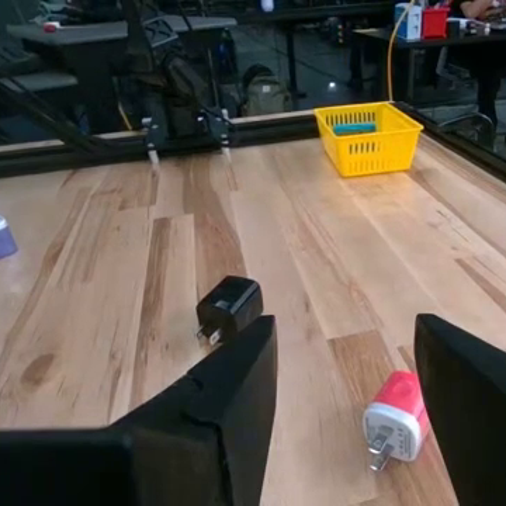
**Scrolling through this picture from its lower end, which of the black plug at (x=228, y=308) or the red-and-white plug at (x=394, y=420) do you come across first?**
The red-and-white plug

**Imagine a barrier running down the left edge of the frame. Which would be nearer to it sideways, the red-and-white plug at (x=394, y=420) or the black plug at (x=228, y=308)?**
The black plug

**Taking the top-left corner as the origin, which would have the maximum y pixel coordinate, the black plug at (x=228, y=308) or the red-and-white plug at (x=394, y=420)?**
The red-and-white plug

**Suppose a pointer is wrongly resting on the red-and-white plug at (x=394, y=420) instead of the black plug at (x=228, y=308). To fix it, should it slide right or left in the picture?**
Left

